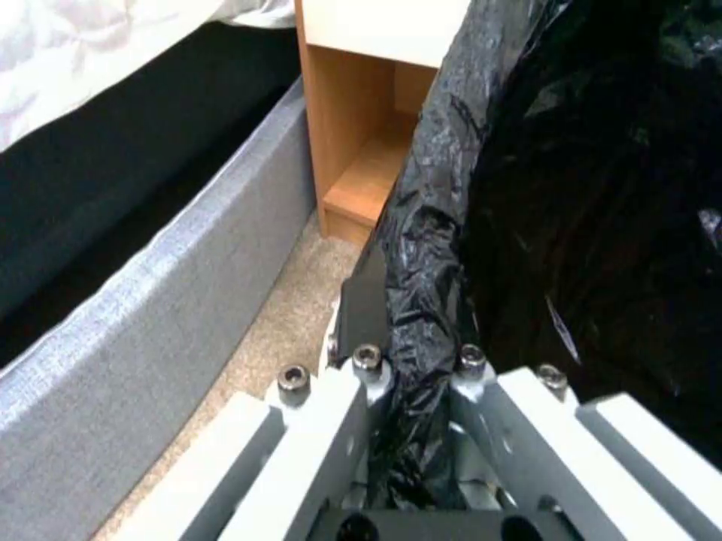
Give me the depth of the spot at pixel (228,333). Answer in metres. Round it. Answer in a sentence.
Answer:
The distance from the camera to the spot at pixel (228,333) is 0.54 metres.
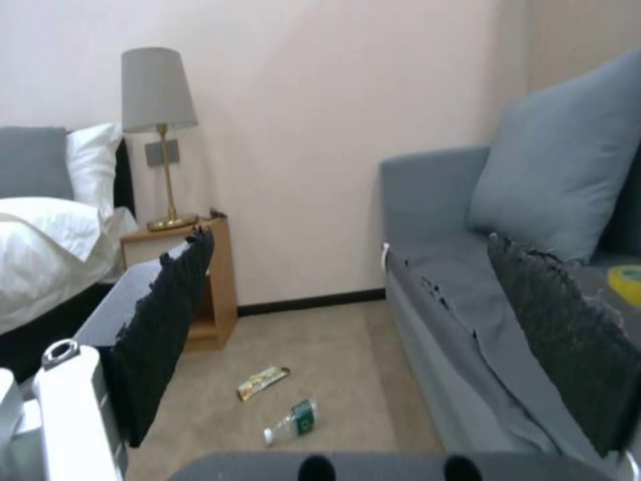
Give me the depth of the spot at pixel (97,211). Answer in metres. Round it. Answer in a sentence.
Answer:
The distance from the camera to the spot at pixel (97,211) is 1.21 metres.
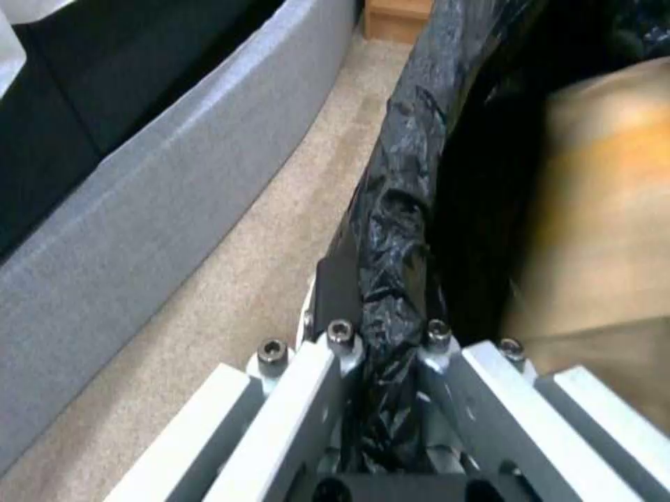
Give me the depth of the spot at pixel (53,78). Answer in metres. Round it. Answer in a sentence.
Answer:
The distance from the camera to the spot at pixel (53,78) is 0.35 metres.
